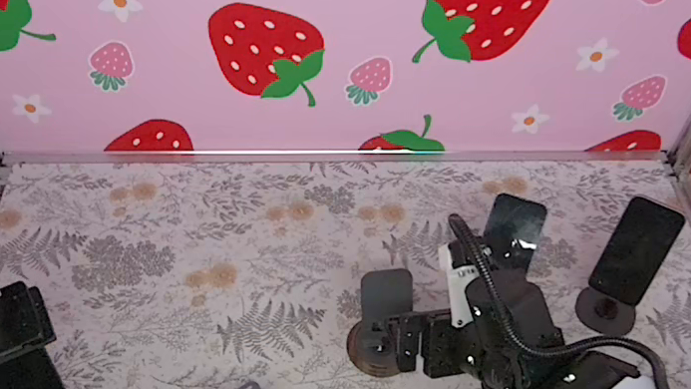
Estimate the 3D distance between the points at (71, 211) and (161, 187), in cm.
14.7
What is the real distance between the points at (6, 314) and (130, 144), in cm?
58.5
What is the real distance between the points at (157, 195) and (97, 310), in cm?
22.6
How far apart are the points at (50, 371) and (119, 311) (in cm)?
23.8
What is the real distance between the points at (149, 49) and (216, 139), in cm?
20.6
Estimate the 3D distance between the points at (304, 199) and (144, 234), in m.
0.261
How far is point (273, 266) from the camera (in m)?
1.096
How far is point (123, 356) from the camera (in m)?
0.998
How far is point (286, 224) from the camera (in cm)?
114.7
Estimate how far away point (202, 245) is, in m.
1.120
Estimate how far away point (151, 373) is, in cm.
98.0
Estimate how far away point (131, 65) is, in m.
1.136
